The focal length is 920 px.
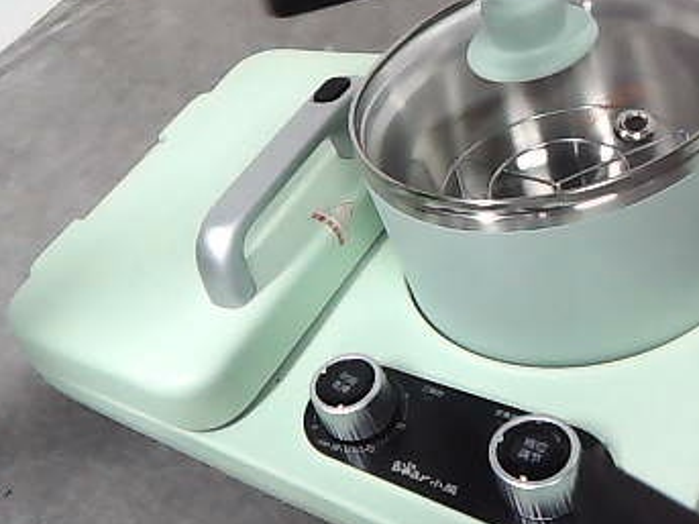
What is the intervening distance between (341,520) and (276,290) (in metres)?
0.108

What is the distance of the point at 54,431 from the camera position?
1.742 feet

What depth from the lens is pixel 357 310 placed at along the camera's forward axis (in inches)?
17.53

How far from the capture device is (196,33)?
0.852 meters

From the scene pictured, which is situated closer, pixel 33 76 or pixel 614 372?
pixel 614 372

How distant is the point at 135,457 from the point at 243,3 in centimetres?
51.2

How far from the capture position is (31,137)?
2.652 ft

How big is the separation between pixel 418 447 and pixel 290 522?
0.095 m

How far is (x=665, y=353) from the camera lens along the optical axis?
37.7cm

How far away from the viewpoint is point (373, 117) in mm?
407

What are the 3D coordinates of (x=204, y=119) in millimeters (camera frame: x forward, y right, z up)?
(558, -89, 88)

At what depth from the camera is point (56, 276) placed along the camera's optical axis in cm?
48.9

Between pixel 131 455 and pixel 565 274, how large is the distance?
270mm

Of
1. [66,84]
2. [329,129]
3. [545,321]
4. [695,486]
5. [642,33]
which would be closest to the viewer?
[695,486]

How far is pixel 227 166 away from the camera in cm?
51.0

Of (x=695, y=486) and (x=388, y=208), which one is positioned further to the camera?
(x=388, y=208)

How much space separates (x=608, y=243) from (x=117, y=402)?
24.9 centimetres

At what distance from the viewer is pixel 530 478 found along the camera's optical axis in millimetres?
336

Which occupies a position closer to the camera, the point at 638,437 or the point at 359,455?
the point at 638,437

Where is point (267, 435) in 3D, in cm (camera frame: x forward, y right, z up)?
(40.8, -3.6, -7.8)

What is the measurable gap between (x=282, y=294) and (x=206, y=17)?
518mm

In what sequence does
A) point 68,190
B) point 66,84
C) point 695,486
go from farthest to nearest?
point 66,84 > point 68,190 > point 695,486

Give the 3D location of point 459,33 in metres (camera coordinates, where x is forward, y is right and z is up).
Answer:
(0.414, 0.048, 0.101)
